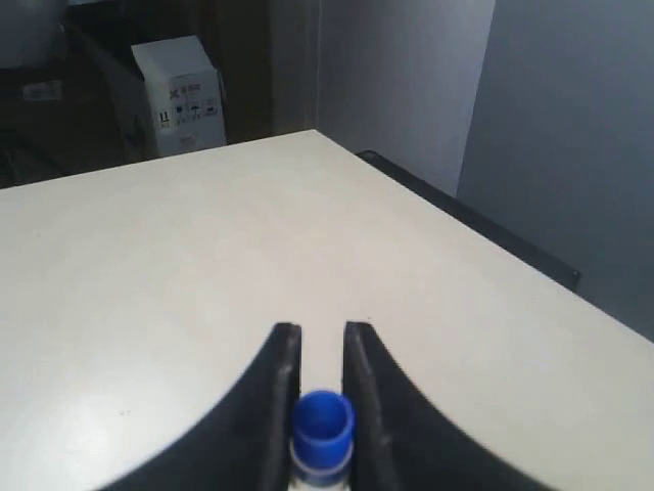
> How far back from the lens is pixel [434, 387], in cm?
38.7 centimeters
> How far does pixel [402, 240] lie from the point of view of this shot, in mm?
558 millimeters
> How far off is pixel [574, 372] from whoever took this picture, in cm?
40.6 centimeters
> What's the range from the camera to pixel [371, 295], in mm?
477 millimeters
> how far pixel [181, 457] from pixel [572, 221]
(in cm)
86.5 centimeters
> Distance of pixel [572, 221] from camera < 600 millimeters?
No
